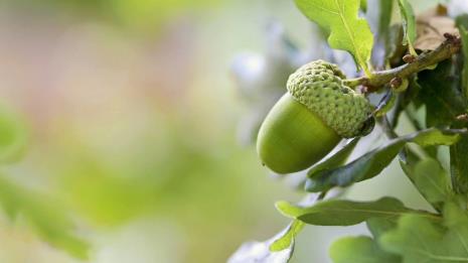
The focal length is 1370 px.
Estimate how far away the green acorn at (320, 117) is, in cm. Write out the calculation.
Endpoints: (258, 156), (346, 76)
True span: about 2.4 cm
Span in the image = sqrt((346 - 258)^2 + (156 - 76)^2) = 119 px
Depth = focal length * true span / span in the image = 1370 * 2.4 / 119 = 27.6 cm
